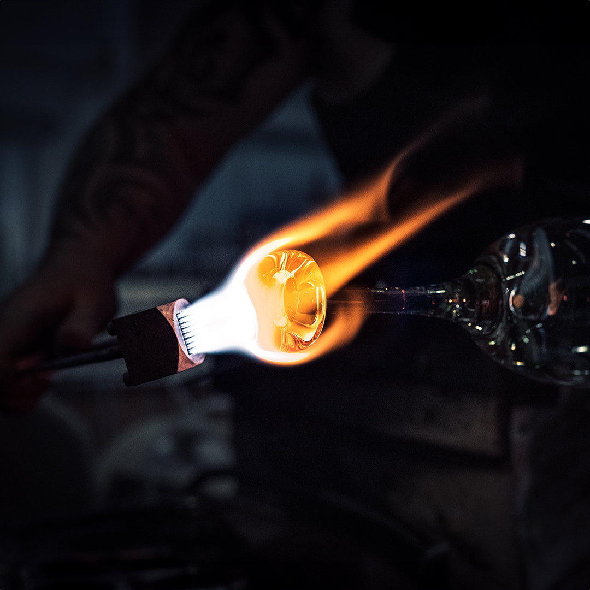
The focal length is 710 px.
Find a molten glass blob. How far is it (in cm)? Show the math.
Location: (287, 300)
Opposite edges: (285, 251), (289, 351)
Apparent span = √((289 - 285)² + (351 - 251)²) = 100 px
Real span ≈ 6.0 cm
Distance from the camera = focal length · real span / apparent span = 710 · 6.0 / 100 = 42.6 cm
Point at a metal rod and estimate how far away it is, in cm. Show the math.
Location: (82, 357)
Opposite edges: (22, 371), (119, 347)
Apparent span = √((119 - 22)² + (371 - 347)²) = 100 px
Real span ≈ 6.7 cm
Distance from the camera = focal length · real span / apparent span = 710 · 6.7 / 100 = 47.6 cm
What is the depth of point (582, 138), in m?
0.516
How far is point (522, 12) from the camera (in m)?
0.549
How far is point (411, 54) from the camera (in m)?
0.625
